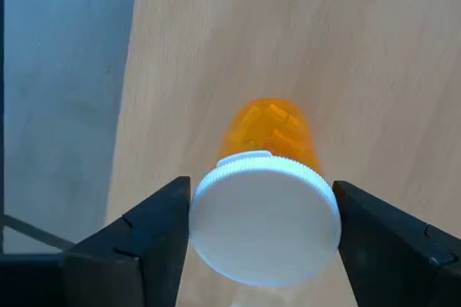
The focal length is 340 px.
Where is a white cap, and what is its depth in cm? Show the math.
Position in the image: (264, 213)
Edges: (193, 200), (339, 240)
Size in pixels = sqrt((339 - 193)^2 + (240 - 200)^2) = 151 px
True size ≈ 4.2 cm
Distance from the camera = focal length * true size / size in pixels = 340 * 4.2 / 151 = 9.5 cm
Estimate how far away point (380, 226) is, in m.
0.08
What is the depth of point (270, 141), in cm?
13.5
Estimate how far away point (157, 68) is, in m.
0.20
